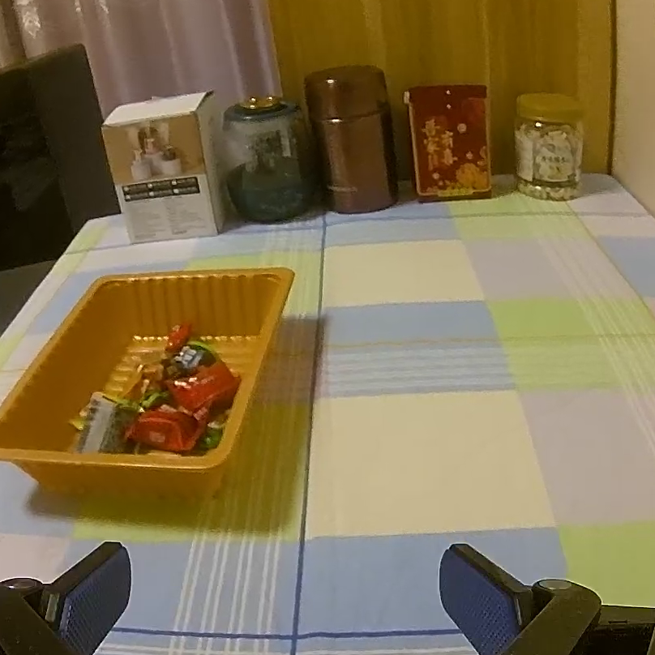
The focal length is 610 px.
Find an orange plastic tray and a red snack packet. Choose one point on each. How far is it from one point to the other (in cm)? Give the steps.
Orange plastic tray: at (122, 320), depth ≈ 61.6 cm
Red snack packet: at (167, 430), depth ≈ 47.6 cm
Gap across the image ≈ 13.2 cm
Depth gap = 61.6 - 47.6 = 14.0 cm
Straight-line distance = sqrt(gap across the image^2 + depth gap^2) = sqrt(13.2^2 + 14.0^2) = 19.2 cm
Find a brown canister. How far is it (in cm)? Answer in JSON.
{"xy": [348, 100], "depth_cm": 70.3}
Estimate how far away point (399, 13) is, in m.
0.694
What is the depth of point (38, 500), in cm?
46.4
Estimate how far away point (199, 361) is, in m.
0.555
